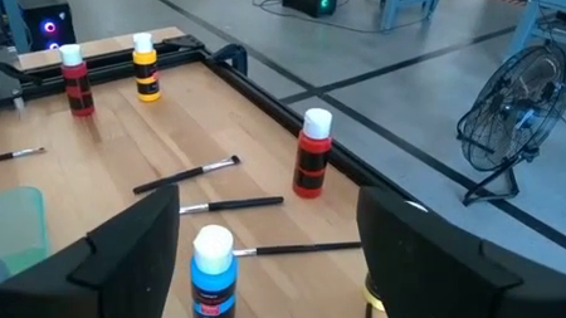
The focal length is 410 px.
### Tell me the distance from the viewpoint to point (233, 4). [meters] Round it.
The distance from the camera to point (233, 4) is 3.64 meters.

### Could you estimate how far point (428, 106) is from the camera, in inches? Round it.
In this image, the depth of point (428, 106) is roughly 95 inches.

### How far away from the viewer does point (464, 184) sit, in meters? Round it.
In this image, the depth of point (464, 184) is roughly 1.87 meters.

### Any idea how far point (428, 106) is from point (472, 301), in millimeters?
The distance of point (428, 106) from point (472, 301) is about 2486 millimeters.

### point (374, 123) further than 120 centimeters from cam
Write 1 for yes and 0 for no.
1

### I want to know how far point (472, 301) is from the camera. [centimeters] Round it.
From the viewpoint of this photo, point (472, 301) is 7 centimeters away.

